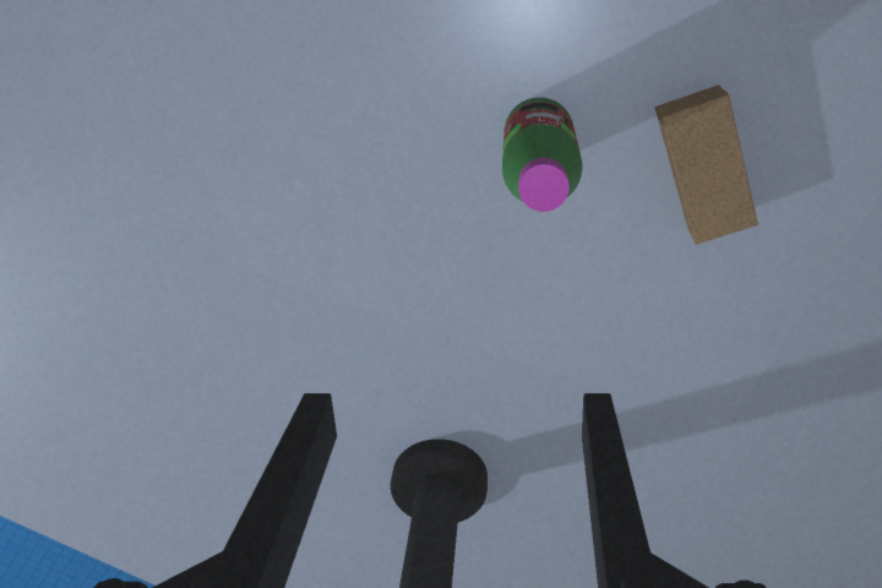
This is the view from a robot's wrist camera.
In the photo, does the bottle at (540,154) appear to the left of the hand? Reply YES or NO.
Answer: NO.
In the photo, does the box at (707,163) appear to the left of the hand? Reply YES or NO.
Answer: NO.
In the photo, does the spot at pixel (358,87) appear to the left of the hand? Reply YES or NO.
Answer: YES.
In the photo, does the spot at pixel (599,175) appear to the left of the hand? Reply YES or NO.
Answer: NO.
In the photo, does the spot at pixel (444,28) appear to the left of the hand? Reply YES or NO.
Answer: YES.
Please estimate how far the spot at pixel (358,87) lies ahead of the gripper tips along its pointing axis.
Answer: 418 mm more.
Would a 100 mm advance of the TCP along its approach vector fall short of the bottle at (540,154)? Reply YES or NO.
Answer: YES.
